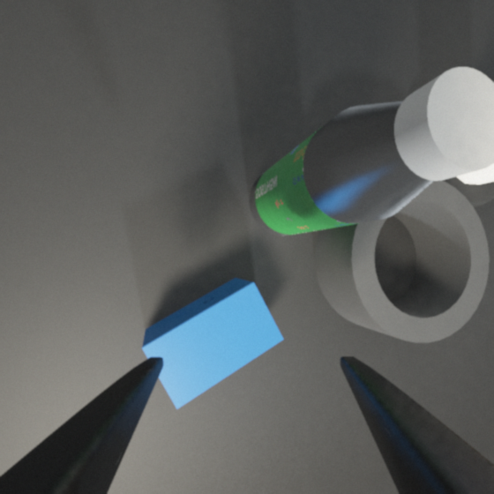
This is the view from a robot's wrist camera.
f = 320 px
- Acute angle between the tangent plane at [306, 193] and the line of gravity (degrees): 1
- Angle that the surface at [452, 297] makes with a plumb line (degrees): 0
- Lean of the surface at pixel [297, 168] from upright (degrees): 0
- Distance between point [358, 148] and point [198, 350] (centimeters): 12.6
